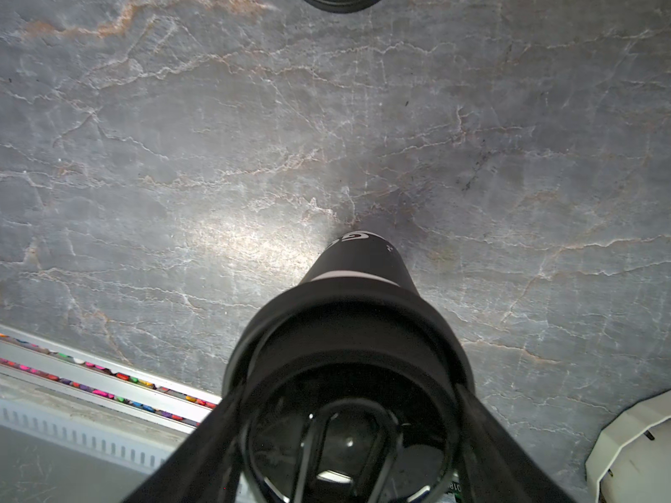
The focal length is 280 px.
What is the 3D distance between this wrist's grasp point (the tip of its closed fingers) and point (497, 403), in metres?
0.217

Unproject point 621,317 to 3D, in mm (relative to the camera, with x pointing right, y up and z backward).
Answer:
(217, -47, -208)

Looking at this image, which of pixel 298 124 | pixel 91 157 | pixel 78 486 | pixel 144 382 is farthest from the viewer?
pixel 78 486

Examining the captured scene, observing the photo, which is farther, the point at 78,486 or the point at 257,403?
the point at 78,486

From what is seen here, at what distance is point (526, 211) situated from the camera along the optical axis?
0.191 metres

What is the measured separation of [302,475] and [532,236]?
201 millimetres

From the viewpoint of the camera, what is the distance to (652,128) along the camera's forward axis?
167mm

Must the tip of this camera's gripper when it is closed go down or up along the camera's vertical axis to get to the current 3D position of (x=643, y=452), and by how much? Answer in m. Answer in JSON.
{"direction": "down", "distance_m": 0.103}

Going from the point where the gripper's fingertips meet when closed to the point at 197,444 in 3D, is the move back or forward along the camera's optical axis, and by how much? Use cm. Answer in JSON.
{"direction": "back", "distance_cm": 2.3}

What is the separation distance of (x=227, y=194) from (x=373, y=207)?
109mm

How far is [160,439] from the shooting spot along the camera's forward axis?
0.308 meters

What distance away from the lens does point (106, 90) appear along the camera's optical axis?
0.200 meters

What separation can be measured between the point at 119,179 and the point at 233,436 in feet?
0.707

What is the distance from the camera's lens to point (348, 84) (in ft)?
0.590

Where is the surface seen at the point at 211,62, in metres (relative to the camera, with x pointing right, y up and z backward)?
(-0.081, 0.116, -0.186)

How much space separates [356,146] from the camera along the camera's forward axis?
0.629 ft

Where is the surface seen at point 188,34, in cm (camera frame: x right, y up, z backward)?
(-9.4, 13.0, -18.2)

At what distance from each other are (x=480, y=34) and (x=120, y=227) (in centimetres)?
28.7

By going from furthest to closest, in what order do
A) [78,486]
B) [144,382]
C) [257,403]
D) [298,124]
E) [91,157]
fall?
[78,486]
[144,382]
[91,157]
[298,124]
[257,403]

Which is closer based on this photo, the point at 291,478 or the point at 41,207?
the point at 291,478

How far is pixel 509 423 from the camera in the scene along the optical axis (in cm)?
25.1

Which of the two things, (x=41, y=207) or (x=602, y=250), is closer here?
(x=602, y=250)

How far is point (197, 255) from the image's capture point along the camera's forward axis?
23.2cm

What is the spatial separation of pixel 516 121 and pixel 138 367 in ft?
1.214

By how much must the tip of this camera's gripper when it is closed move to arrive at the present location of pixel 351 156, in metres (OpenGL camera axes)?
(0.007, 0.110, -0.098)

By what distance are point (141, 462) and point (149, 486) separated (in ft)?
1.162

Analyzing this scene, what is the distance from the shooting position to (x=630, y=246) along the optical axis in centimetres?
19.1
